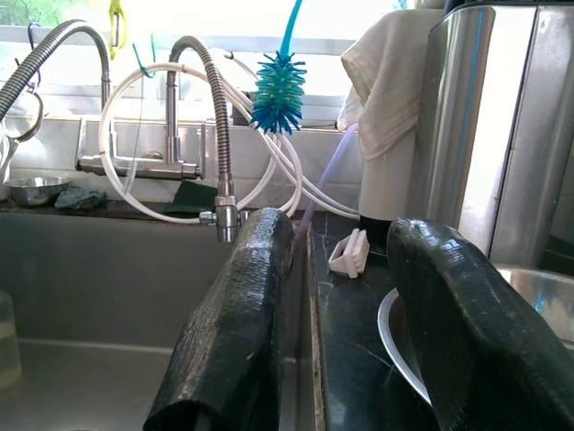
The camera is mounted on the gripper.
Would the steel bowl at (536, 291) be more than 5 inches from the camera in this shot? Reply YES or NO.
YES
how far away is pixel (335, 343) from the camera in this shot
approx. 9.5 inches
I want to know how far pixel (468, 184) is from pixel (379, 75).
approx. 6.4 inches
